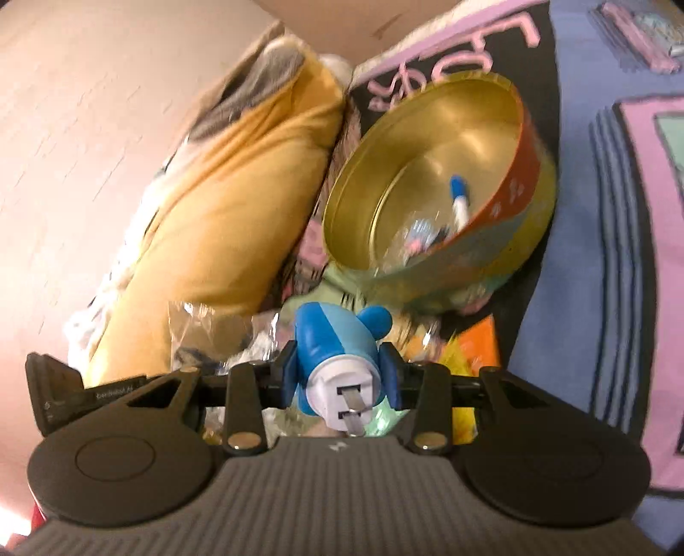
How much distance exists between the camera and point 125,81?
102.6 cm

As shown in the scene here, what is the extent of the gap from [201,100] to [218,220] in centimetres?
32.3

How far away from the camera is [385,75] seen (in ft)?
1.96

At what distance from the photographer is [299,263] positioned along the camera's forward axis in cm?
51.1

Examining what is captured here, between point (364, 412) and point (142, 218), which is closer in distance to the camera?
point (364, 412)

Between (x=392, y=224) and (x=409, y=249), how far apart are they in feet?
0.27

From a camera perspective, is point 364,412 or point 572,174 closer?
point 364,412

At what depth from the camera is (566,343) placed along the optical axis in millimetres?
183

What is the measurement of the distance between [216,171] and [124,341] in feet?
1.16

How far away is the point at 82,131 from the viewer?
0.91 meters

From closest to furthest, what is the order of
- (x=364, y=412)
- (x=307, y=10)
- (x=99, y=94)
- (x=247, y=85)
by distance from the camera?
(x=364, y=412) → (x=247, y=85) → (x=99, y=94) → (x=307, y=10)

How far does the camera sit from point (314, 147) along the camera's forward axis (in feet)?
1.99

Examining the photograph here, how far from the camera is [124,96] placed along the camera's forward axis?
1028 mm

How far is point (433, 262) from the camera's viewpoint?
23.3cm

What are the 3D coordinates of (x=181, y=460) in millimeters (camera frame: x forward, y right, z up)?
(45, -29, -34)

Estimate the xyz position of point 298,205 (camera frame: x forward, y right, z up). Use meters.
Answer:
(0.558, -0.072, 0.120)

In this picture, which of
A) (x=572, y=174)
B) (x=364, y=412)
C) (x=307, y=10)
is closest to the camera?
(x=364, y=412)

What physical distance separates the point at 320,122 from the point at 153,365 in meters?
0.56

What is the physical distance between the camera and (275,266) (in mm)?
538

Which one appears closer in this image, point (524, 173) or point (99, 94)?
point (524, 173)

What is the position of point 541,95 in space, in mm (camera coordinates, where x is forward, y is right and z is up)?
(284, 246, 216)

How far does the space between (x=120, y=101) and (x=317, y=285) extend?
4.414 feet

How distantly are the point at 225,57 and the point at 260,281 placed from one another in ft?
5.18
